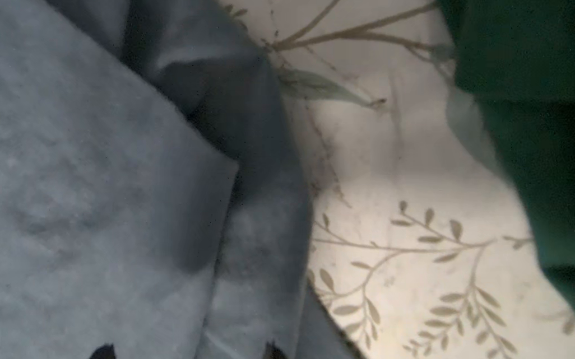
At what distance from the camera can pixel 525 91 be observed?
101 millimetres

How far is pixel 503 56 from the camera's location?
0.098 m

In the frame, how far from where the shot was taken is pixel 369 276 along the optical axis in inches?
5.44

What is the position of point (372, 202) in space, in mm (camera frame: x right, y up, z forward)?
(25, -6, 133)

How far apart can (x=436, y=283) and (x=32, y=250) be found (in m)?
0.126

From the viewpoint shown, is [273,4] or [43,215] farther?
[273,4]

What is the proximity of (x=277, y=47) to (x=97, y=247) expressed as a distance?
84 millimetres

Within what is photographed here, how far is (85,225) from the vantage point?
0.346 ft

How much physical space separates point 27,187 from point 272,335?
8.4 cm

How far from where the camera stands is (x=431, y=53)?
0.120m

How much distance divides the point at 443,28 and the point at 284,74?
4.6cm

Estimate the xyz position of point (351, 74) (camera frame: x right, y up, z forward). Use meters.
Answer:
(0.019, 0.031, 0.125)

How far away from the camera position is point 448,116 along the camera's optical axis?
0.123m

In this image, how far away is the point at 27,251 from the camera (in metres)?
0.104

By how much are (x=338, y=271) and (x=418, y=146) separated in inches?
1.83

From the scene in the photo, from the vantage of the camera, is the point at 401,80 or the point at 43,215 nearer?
the point at 43,215

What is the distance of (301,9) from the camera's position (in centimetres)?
12.3

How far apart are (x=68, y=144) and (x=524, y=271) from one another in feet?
0.445

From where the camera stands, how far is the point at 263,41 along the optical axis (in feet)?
0.419

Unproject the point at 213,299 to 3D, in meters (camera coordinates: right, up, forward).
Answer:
(-0.023, -0.034, 0.114)
